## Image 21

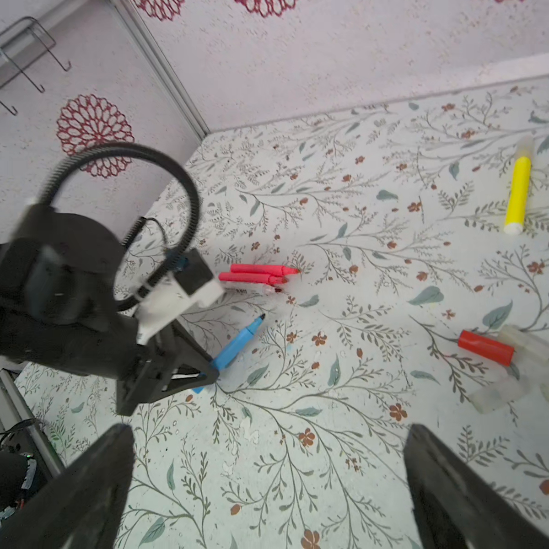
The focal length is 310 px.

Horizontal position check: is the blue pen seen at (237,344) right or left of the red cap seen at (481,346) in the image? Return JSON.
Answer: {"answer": "left"}
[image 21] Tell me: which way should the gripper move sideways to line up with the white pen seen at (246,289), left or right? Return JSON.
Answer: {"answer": "left"}
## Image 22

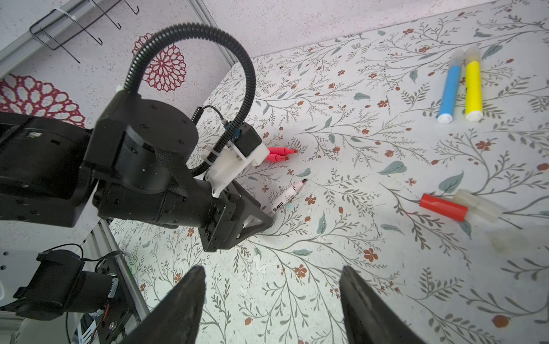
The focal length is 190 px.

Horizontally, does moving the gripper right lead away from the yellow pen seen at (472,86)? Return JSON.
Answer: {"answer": false}
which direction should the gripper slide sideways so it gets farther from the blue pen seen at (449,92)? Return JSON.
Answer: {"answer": "left"}
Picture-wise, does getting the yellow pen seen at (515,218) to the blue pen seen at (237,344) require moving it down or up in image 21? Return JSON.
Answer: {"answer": "down"}
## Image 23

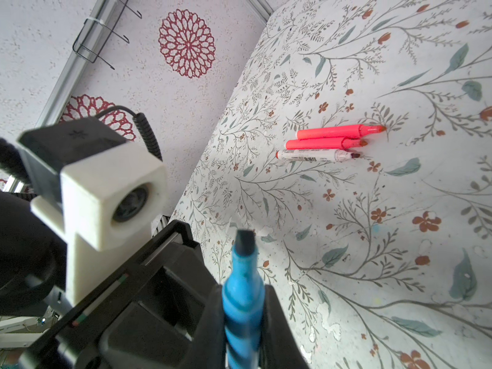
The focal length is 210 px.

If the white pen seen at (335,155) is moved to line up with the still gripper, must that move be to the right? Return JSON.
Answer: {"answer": false}
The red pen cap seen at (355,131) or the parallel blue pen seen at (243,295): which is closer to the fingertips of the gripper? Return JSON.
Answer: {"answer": "parallel blue pen"}
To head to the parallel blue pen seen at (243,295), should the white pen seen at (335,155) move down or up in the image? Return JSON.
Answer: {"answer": "down"}
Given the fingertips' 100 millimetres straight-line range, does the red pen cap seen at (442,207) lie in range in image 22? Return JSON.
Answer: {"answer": false}
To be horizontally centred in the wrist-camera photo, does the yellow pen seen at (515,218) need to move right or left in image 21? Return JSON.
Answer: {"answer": "left"}
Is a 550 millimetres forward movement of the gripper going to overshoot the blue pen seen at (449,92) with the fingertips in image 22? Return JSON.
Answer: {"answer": true}
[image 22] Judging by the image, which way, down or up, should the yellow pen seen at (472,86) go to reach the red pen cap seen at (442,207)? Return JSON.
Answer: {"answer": "down"}
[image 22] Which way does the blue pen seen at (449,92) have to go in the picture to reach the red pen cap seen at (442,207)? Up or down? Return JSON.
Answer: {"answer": "down"}
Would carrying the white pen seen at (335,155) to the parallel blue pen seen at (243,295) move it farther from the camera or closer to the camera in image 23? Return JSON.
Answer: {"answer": "closer"}
